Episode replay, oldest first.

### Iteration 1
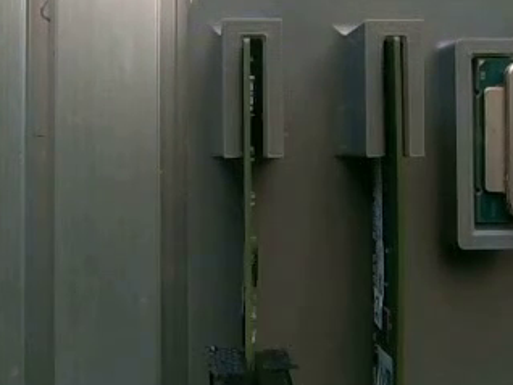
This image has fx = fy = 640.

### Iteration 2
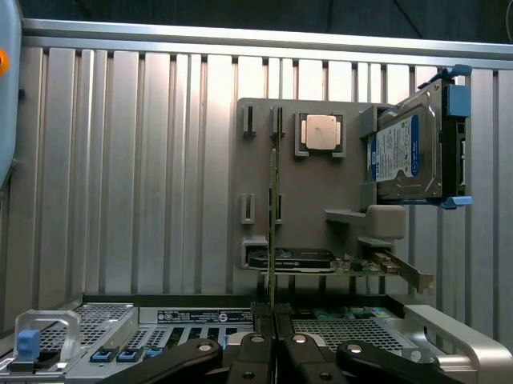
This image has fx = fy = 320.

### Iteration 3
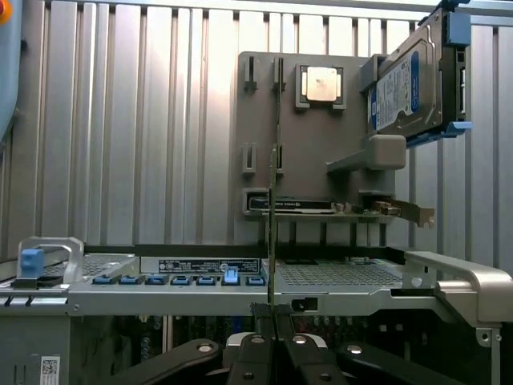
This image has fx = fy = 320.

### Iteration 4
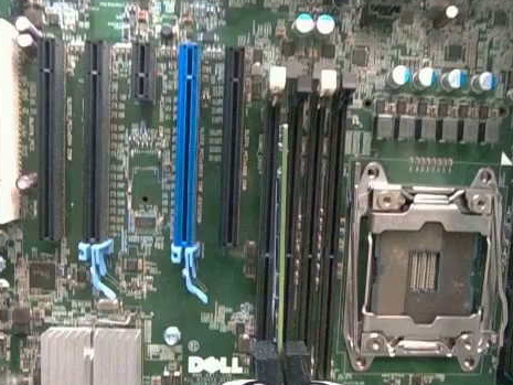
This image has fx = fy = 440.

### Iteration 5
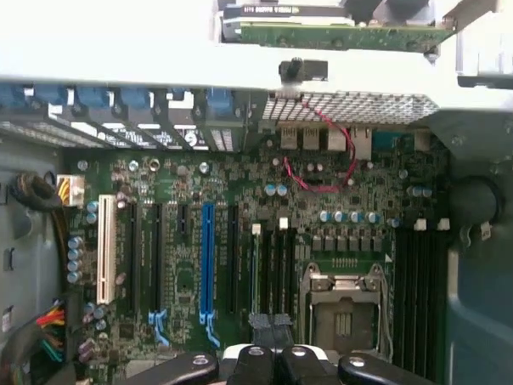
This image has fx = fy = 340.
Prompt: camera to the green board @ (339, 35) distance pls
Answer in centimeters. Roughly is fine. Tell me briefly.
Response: About 23 cm from the camera.

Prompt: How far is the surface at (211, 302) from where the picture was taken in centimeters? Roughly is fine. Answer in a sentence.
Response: The surface at (211, 302) sits about 27 cm away.

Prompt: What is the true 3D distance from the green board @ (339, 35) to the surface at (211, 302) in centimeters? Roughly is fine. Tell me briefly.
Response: Estimated: 22 cm.

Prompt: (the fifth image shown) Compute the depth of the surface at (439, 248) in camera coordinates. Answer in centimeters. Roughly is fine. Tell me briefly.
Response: Maybe 29 cm.

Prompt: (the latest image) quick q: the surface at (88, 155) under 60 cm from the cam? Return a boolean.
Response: true

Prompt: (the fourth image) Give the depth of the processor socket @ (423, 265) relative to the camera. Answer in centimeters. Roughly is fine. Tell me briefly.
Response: Somewhere near 21 cm.

